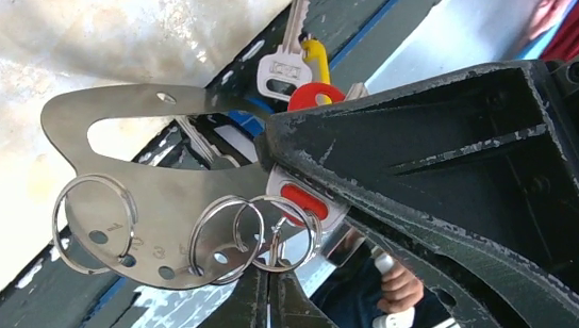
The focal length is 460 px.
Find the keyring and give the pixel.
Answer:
(132, 214)

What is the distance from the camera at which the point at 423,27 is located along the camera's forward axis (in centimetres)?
36.2

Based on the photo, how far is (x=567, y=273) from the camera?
0.134 m

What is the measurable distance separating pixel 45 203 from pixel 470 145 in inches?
6.11

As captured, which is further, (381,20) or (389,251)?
(381,20)

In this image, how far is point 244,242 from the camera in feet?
0.418

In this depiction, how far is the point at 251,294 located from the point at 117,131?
11.1cm

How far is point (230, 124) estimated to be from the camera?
0.213m

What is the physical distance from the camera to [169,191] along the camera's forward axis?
12.9 cm

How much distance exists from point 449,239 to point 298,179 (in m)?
0.045

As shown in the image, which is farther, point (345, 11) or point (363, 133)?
point (345, 11)

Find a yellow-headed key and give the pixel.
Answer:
[313,55]

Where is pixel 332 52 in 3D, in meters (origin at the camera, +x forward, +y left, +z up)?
(0.279, -0.025, 0.065)

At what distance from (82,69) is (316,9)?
0.420ft

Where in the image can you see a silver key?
[286,67]

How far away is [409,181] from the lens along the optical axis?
0.136 metres

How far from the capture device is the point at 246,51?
216mm

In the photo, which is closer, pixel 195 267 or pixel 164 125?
pixel 195 267

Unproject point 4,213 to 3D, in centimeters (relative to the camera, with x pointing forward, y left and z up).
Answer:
(16.2, 10.4, -1.8)

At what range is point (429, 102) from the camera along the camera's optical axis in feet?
0.483
